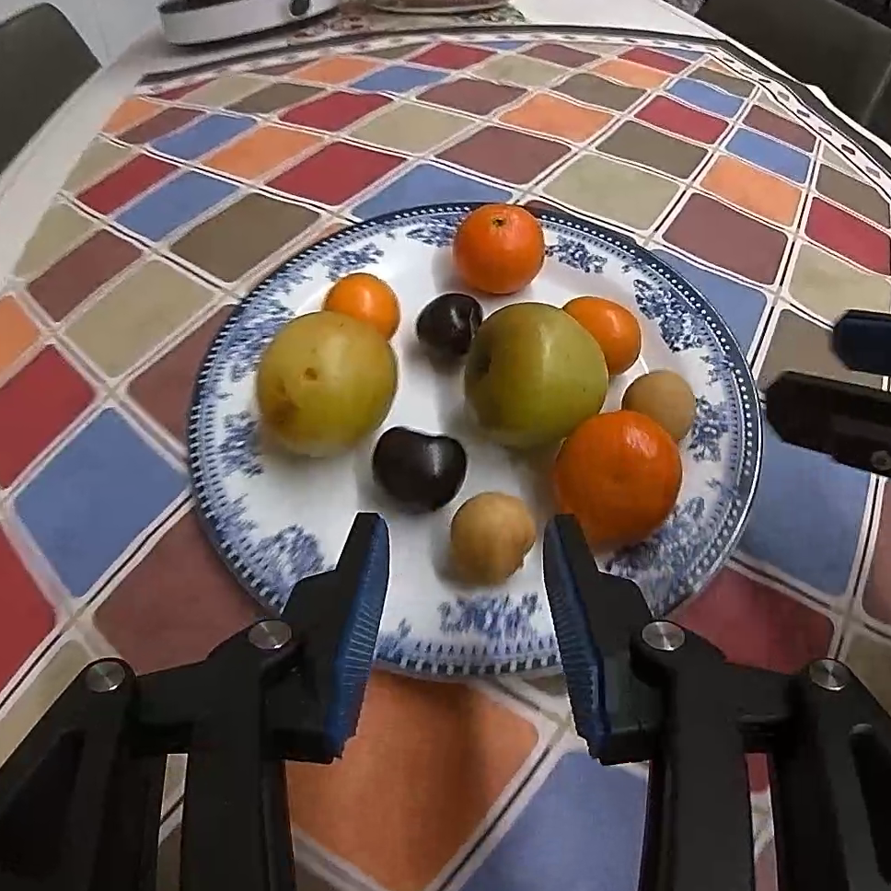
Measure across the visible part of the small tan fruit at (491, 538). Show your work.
Real span: about 2.8 cm
Opposite edges: (491, 491), (491, 586)
Span in the image = 586 - 491 = 95 px
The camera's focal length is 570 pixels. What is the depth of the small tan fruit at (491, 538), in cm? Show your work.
Distance from the camera = focal length * real span / span in the image = 570 * 2.8 / 95 = 16.8 cm
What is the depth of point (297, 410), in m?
0.167
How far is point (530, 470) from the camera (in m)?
0.195
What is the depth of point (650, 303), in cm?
24.0
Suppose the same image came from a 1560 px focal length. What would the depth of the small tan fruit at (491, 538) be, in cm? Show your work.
Distance from the camera = focal length * real span / span in the image = 1560 * 2.8 / 95 = 46.0 cm
